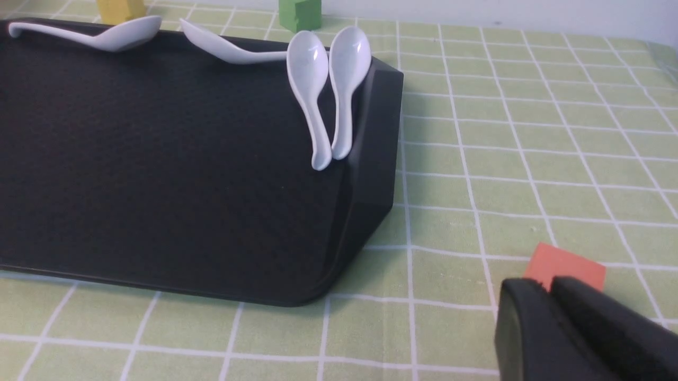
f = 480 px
depth at point (x=583, y=164) - 372 millimetres.
camera depth of point (x=640, y=81) - 474 millimetres.
point (x=200, y=210) camera depth - 312 millimetres.
camera range to point (x=232, y=273) - 275 millimetres.
point (x=366, y=105) distance from point (x=611, y=175) - 192 millimetres.
